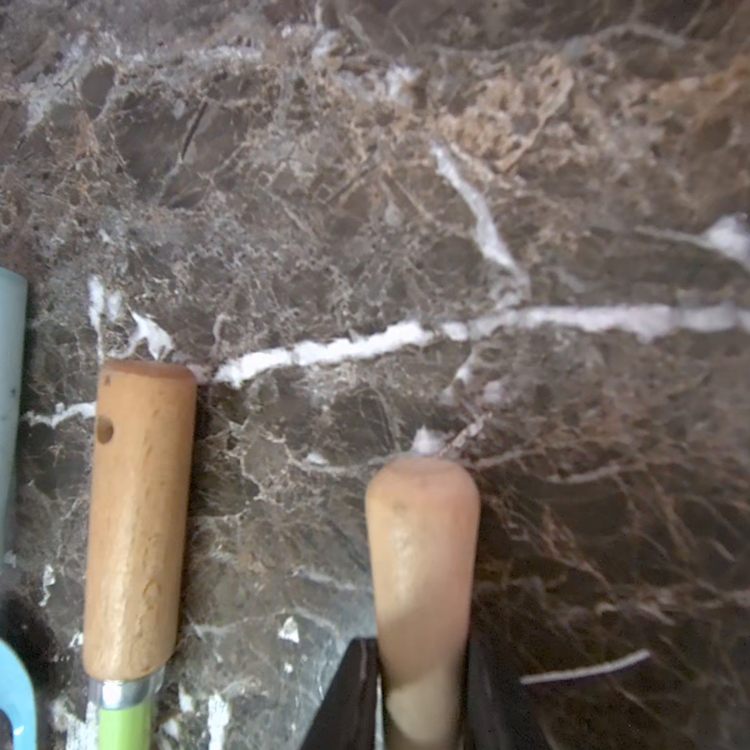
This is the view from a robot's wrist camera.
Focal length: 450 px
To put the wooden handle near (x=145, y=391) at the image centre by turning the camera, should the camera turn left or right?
left

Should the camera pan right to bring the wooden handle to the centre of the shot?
no

